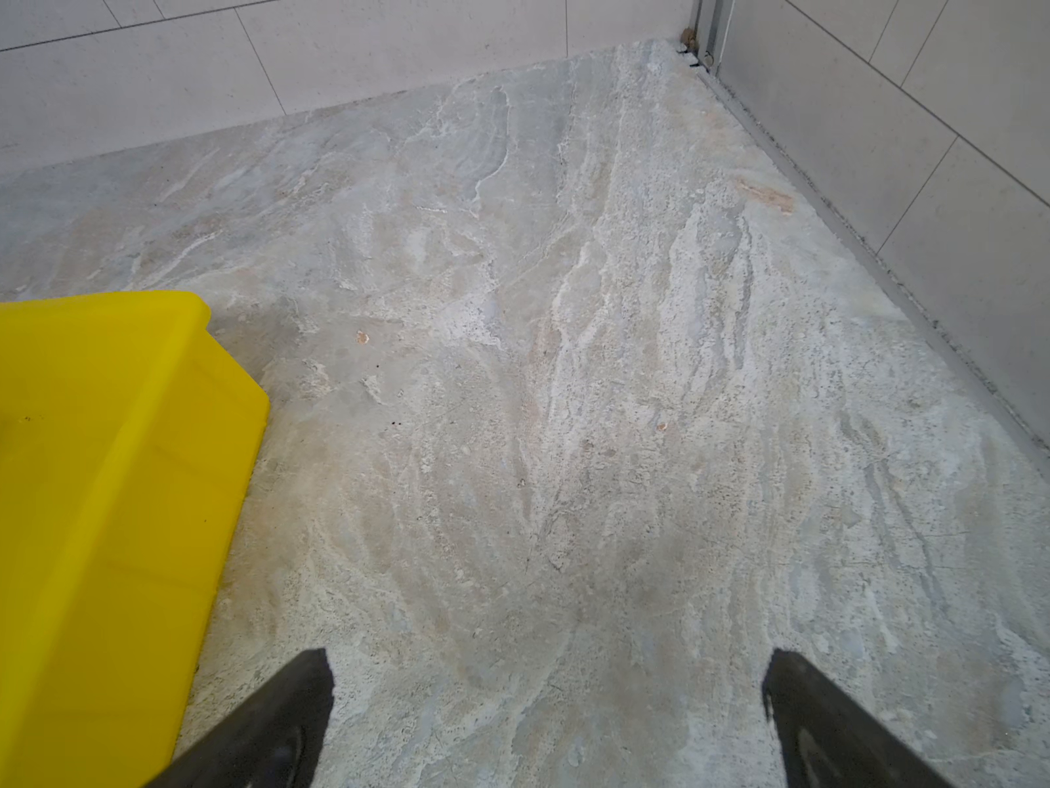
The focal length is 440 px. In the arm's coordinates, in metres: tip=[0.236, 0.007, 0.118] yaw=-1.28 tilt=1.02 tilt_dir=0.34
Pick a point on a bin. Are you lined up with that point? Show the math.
Bin: at (75, 444)
Spot straight below the gripper: (566, 687)
Error right in the image ≈ -0.273 m
Error up in the image ≈ 0.113 m
Image right, in the arm's axes = (cos(yaw), sin(yaw)) = (cos(-1.28), sin(-1.28)) = (0.287, -0.958)
Image up, in the arm's axes = (-sin(yaw), cos(yaw)) = (0.958, 0.287)
Move = error right * image right + error up * image up = -0.273 * (0.287, -0.958) + 0.113 * (0.958, 0.287) = (0.030, 0.294) m
Target = tip + move = (0.236, 0.007) + (0.030, 0.294) = (0.266, 0.301) m
Distance to move = sqrt(0.030^2 + 0.294^2) = 0.296 m
Lined up (within 0.02 m)? 0.296 >= 0.02, so no
